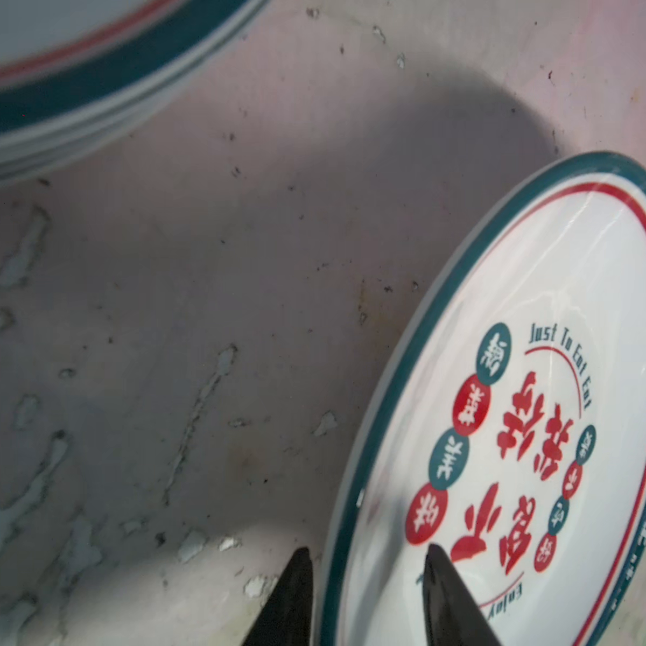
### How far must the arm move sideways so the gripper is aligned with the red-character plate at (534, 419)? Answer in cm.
6.9 cm to the right, approximately.

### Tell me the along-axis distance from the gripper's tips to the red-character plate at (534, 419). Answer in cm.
Around 5.7 cm forward.

